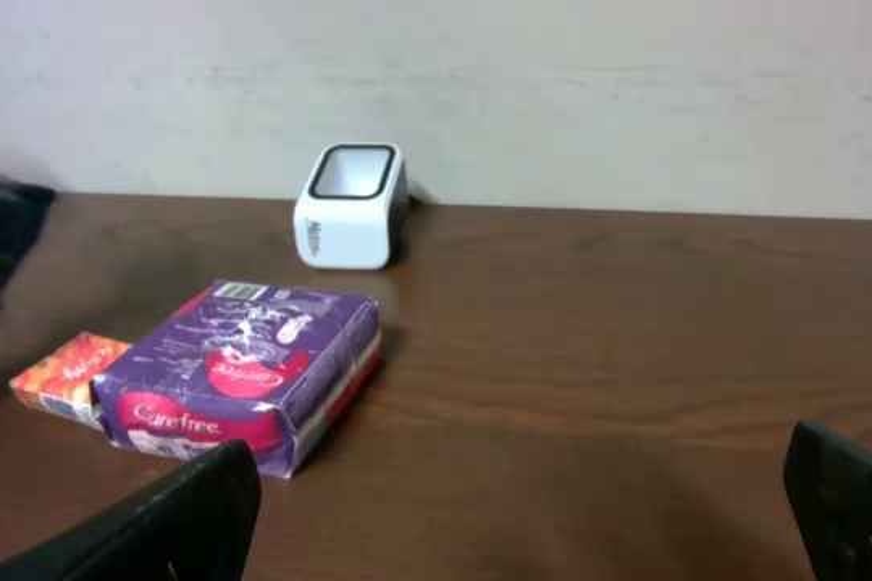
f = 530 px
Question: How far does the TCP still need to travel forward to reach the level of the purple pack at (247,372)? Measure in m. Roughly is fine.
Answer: approximately 0.16 metres

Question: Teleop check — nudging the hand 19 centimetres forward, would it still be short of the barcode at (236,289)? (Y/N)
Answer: Y

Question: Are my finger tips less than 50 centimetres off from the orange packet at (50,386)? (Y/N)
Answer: Y

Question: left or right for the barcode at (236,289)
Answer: left

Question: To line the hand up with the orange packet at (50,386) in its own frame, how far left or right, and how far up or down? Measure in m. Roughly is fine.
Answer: left: 0.28 metres, down: 0.11 metres

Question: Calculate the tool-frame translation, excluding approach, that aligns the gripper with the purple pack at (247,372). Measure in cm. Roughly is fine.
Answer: left: 14 centimetres, down: 9 centimetres

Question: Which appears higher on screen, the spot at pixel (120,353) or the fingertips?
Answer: the spot at pixel (120,353)

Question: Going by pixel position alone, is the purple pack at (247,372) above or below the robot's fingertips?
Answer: above

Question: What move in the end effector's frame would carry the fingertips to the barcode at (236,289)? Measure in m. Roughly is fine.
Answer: left: 0.19 metres, down: 0.08 metres, forward: 0.25 metres

